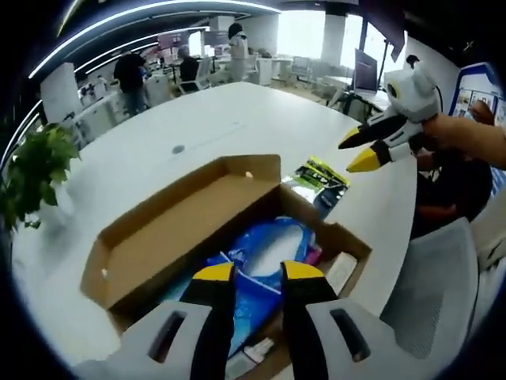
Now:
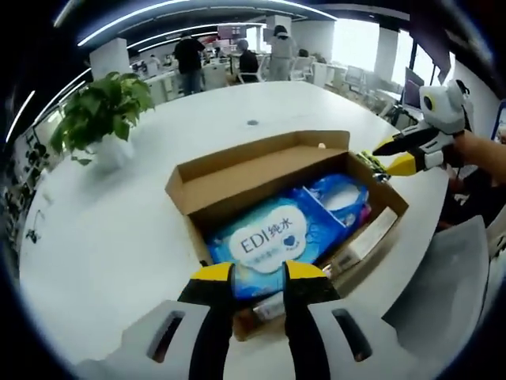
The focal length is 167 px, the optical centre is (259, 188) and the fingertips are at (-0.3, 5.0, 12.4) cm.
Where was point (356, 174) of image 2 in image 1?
[295, 213]
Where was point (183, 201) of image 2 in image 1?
[106, 286]
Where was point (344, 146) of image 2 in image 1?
[275, 176]
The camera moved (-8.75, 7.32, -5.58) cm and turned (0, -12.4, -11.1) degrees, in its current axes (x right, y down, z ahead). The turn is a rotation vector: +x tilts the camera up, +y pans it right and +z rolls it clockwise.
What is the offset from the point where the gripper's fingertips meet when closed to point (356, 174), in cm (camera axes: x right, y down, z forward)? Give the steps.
Same point in image 1: (295, 213)
Lens distortion: noticeable, but triangulation still works here
Without the rotation = (295, 213) rotated by (0, 12.4, 11.1) degrees = (329, 225)
Shift in y = 225 - 174 = 51 px
Pixels from centre = 225 - 188 = 37 px
Depth = (focal length * move down - pixels from centre * move ahead) / shift = (167 * 7.32 - 37 * (-5.58)) / 51 = (1222.44 - (-206.46)) / 51 = 1428.9 / 51 = 28.0 cm
Right of the camera ≈ 18.5 cm
Down from the camera ≈ -2.7 cm
Offset = (right, down, depth) - fingertips = (18.5, -2.7, 28.0) - (-0.3, 5.0, 12.4) = (18.8, -7.7, 15.6) cm
Between the fingers? no
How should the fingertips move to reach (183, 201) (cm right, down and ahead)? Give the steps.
Same point in image 1: (106, 286)
Lens distortion: too large to triangulate
Depth by eye ≈ 22.0 cm
Right of the camera ≈ -10.7 cm
Down from the camera ≈ 1.8 cm
Offset = (right, down, depth) - fingertips = (-10.7, 1.8, 22.0) - (-0.3, 5.0, 12.4) = (-10.4, -3.2, 9.6) cm
Between the fingers? no
